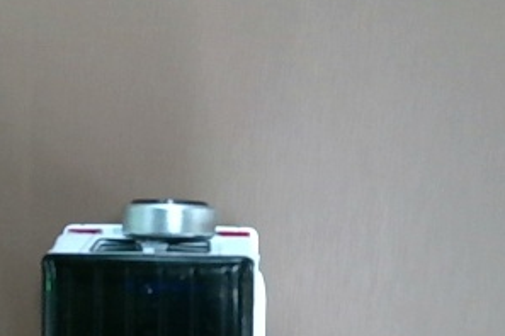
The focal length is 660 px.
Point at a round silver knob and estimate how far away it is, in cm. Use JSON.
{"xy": [170, 219], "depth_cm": 13.4}
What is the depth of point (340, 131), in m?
0.177
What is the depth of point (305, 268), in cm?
17.7
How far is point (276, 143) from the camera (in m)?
0.177
